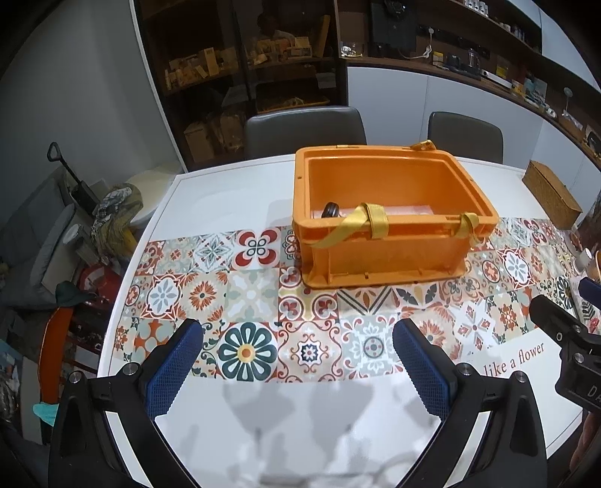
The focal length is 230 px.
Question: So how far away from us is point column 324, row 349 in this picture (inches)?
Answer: It's 12.0 in away.

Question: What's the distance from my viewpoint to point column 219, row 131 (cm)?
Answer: Around 104.9 cm.

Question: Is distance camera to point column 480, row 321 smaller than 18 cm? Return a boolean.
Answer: false

